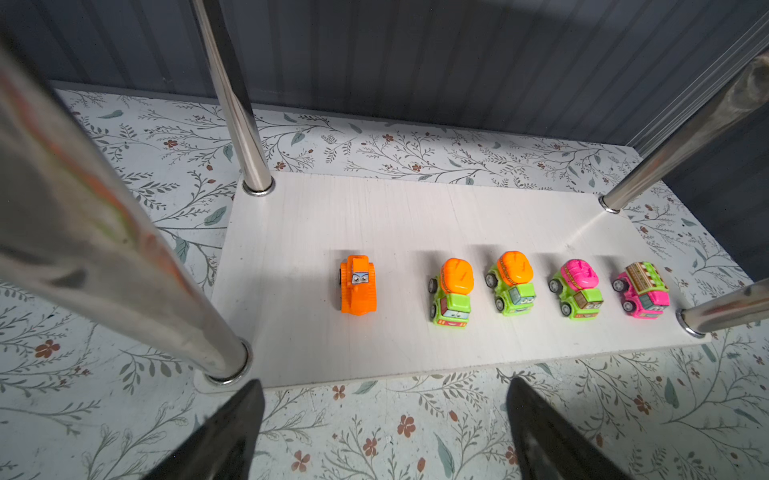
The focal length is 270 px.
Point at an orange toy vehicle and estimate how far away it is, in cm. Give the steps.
Position in the image: (356, 271)
Endpoints: (341, 286), (375, 284)
Span in the image = √((375 - 341)² + (286 - 284)²) = 34 px
True span ≈ 2.8 cm
Distance from the camera = focal length × true span / span in the image = 270 × 2.8 / 34 = 22.2 cm
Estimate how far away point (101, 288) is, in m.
0.076
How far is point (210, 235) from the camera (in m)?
0.306
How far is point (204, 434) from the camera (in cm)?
6.9
